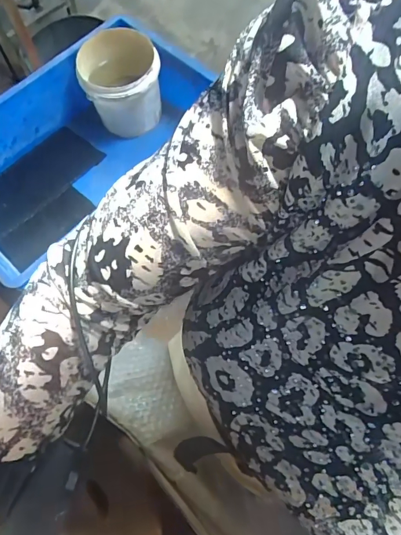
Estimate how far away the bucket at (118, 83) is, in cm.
84.4
